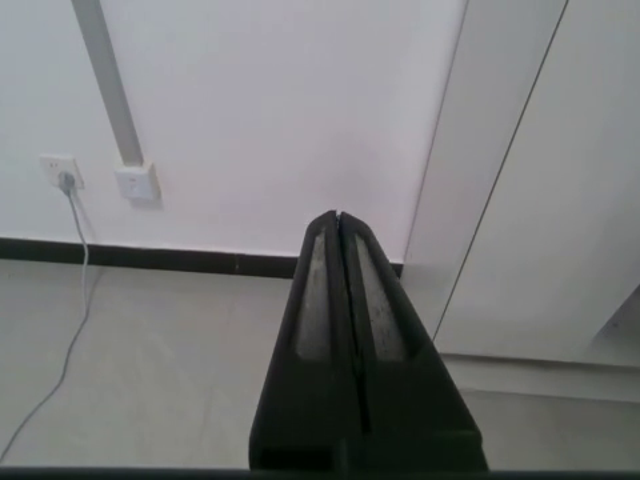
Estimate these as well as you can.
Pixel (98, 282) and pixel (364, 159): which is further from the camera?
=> pixel (98, 282)
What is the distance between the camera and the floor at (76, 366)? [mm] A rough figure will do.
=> about 818 mm
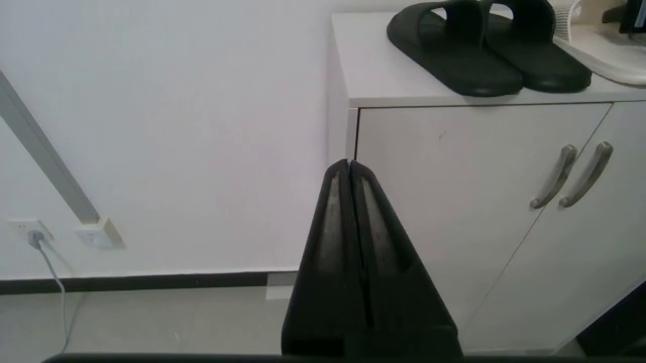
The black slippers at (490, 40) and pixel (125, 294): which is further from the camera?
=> pixel (125, 294)
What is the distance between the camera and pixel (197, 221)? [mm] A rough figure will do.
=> about 761 mm
